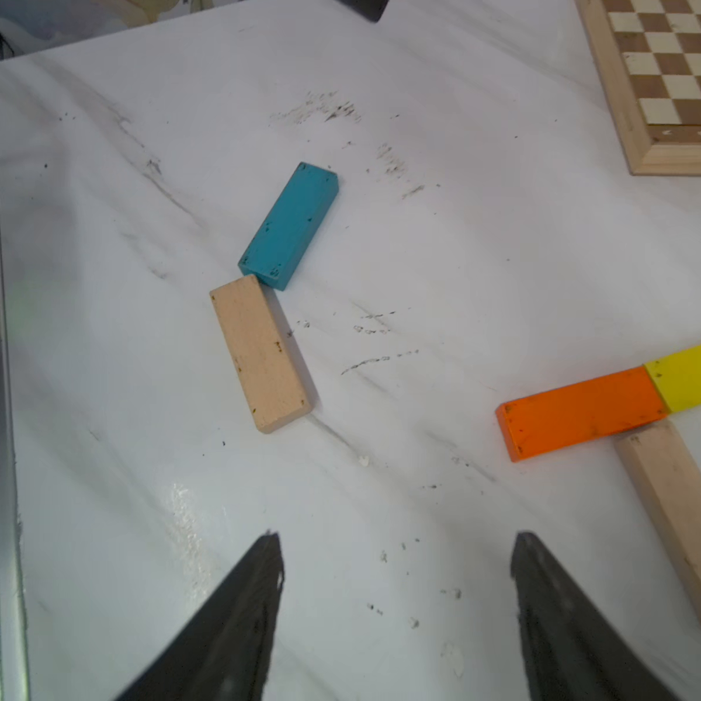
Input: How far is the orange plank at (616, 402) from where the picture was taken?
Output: 22.2 centimetres.
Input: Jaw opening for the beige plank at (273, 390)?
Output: 3.0 centimetres.
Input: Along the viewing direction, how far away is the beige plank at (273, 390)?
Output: 22.1 centimetres.
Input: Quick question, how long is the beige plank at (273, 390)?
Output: 9.3 centimetres.
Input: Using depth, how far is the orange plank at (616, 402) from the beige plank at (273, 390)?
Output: 19.4 centimetres.
